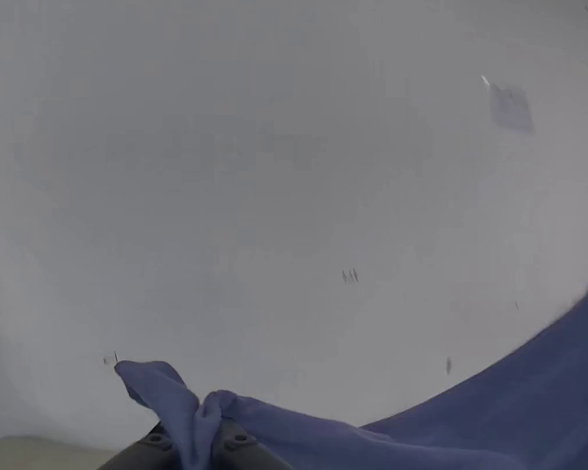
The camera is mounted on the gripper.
Looking at the surface at <152, 223> and the surface at <409, 105>, the camera sits closer to the surface at <152, 223>.
In the real scene, the surface at <409, 105> and the surface at <4, 367> are separated by 1.431 m, point to point.
The segment joining the surface at <114, 126> and the surface at <369, 322> has a length of 0.835 m.
In the real scene, the surface at <286, 401> and the surface at <152, 223> are separated by 0.583 m, point to point.
The camera is separated from the surface at <340, 196> by 0.835 m.
The camera is separated from the surface at <114, 126> by 0.733 m.
